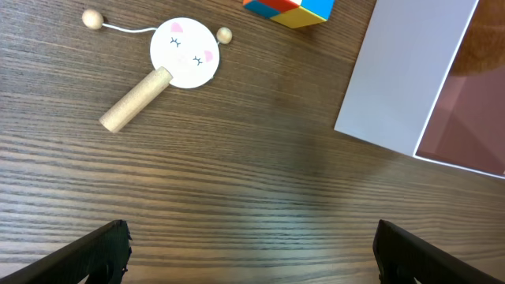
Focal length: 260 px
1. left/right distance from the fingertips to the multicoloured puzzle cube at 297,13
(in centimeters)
3.2 centimeters to the right
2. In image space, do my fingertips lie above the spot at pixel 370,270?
yes
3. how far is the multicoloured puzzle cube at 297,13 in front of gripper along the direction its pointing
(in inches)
5.3 inches
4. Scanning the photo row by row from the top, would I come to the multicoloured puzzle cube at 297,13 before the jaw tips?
yes
